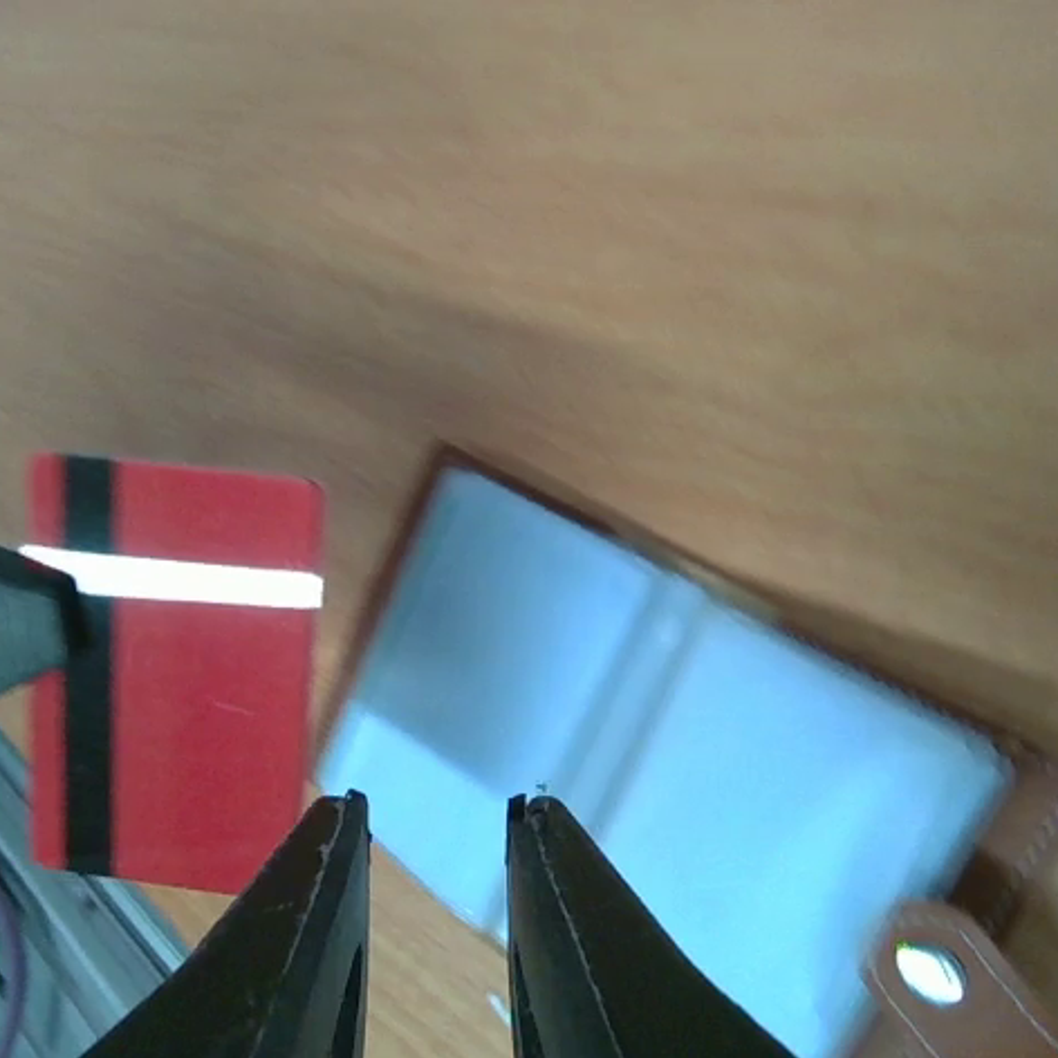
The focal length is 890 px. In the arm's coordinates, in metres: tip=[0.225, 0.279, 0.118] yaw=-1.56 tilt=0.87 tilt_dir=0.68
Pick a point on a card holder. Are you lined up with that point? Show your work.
Card holder: at (917, 1036)
Going straight down, the gripper lands at: (726, 783)
Offset right in the image ≈ 0.030 m
Offset up in the image ≈ -0.038 m
Image right, in the arm's axes = (cos(yaw), sin(yaw)) = (cos(-1.56), sin(-1.56)) = (0.011, -1.000)
Image up, in the arm's axes = (-sin(yaw), cos(yaw)) = (1.000, 0.011)
Move = offset right * image right + offset up * image up = 0.030 * (0.011, -1.000) + (-0.038) * (1.000, 0.011) = (-0.038, -0.030) m
Target = tip + move = (0.225, 0.279) + (-0.038, -0.030) = (0.187, 0.249) m
Length of the move = sqrt((-0.038)^2 + (-0.030)^2) = 0.048 m
Lined up (within 0.02 m)? 0.048 >= 0.02, so no
